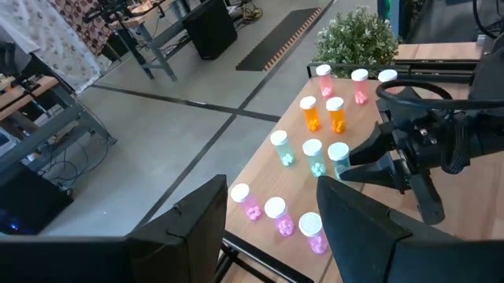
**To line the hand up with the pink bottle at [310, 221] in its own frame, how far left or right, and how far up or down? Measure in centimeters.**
Go 5.3 cm to the right and 12.3 cm down.

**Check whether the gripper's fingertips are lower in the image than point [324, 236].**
No.

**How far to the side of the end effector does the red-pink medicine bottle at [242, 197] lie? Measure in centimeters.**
2.6 cm to the left.

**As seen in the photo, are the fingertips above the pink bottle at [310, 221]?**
Yes.

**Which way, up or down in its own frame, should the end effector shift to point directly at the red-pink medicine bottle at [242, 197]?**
The gripper should go down.

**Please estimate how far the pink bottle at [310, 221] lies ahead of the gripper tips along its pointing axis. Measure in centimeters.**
Roughly 14.1 cm ahead of the tips.

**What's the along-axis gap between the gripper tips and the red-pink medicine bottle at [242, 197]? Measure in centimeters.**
Looks like 19.9 cm.

